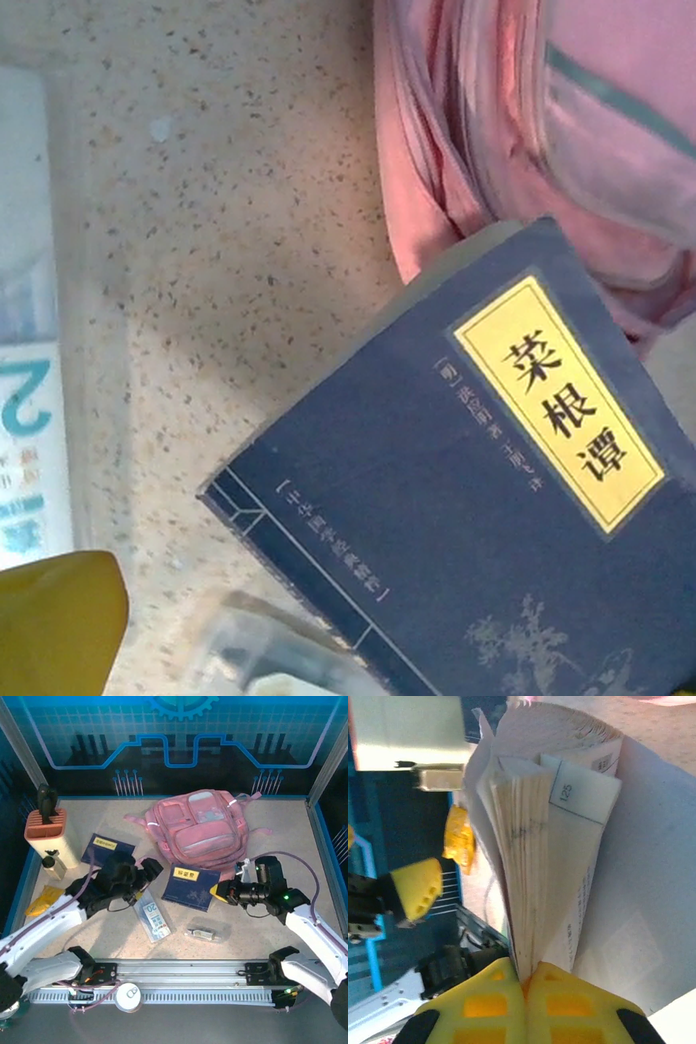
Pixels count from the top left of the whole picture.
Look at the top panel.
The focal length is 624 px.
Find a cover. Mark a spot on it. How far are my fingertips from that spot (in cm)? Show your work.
Where the fingertips would meet: pixel (429, 588), depth ≈ 9.3 cm
Cover: pixel (518, 505), depth ≈ 19.5 cm
Forward = object depth − fingertip depth = 19.5 − 9.3 = 10.2 cm
Right of the fingertips ≈ 2.9 cm
Down from the fingertips ≈ 1.1 cm
Distance = √(forward² + right² + down²) = √(10.2² + 2.9² + 1.1²) = 10.7 cm
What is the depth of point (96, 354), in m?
0.224
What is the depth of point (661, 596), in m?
0.218
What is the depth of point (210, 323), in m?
0.253
